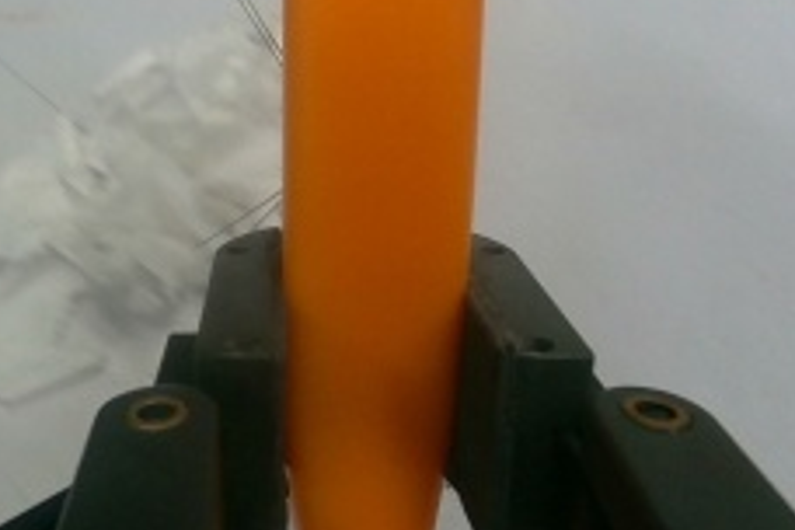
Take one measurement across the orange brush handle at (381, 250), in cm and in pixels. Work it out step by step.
Physical size ≈ 2.0 cm
Edges: (287, 250), (465, 251)
Size in the image = √((465 − 287)² + (251 − 250)²) = 178 px
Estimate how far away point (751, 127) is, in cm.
23.8
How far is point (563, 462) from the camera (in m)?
0.076
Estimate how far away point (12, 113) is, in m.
0.278
